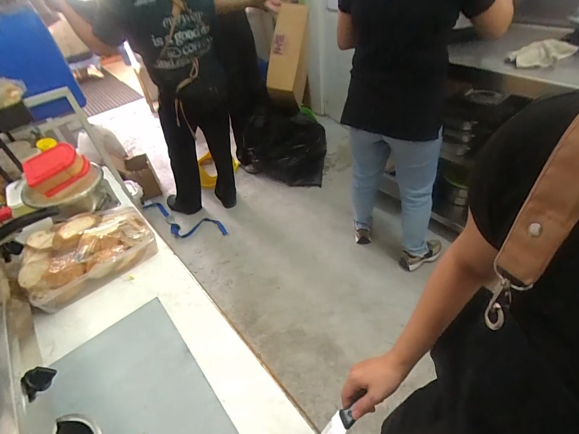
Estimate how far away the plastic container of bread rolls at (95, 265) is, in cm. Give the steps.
Endpoints: (19, 286), (144, 218)
Actual span ≈ 35.4 cm
Span in pixels = √((144 - 19)² + (286 - 218)²) = 142 px
Focal length ≈ 320 px
Distance = focal length · actual span / span in pixels = 320 · 35.4 / 142 = 79.8 cm
